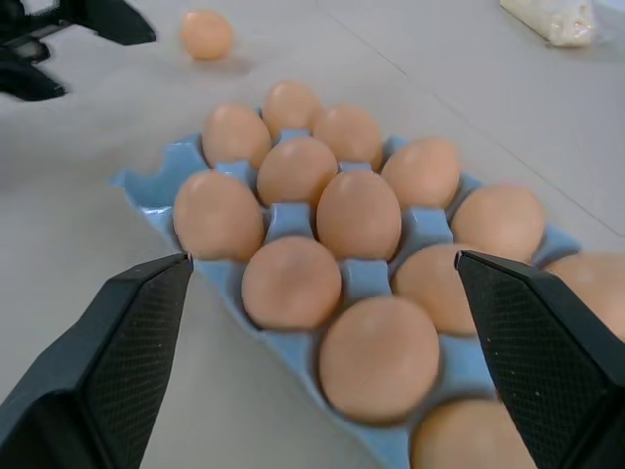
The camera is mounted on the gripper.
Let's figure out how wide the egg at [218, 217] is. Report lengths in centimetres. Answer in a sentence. Side to side, the width of the egg at [218, 217] is about 4.3 centimetres.
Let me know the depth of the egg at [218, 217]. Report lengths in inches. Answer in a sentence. Relative to the camera, the egg at [218, 217] sits at a depth of 7.0 inches.
